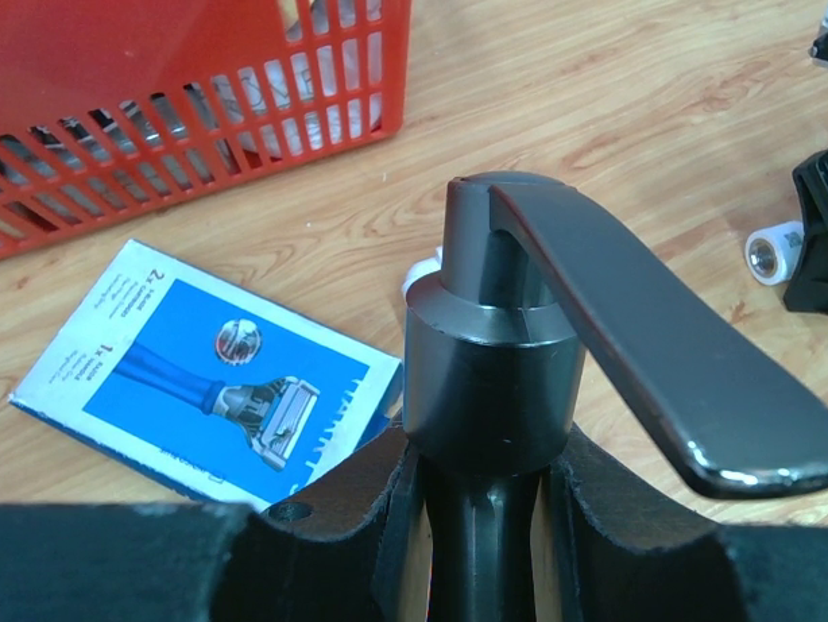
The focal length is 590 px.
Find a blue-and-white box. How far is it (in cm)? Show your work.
Location: (198, 381)
Endpoints: (165, 482), (250, 293)
Size in pixels = √((250 − 165)² + (482 − 293)²) = 207 px
True size ≈ 11.4 cm
Depth = focal length × true size ÷ size in pixels = 590 × 11.4 ÷ 207 = 32.5 cm
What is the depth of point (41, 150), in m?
0.304
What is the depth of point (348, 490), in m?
0.083
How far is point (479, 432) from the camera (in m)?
0.094
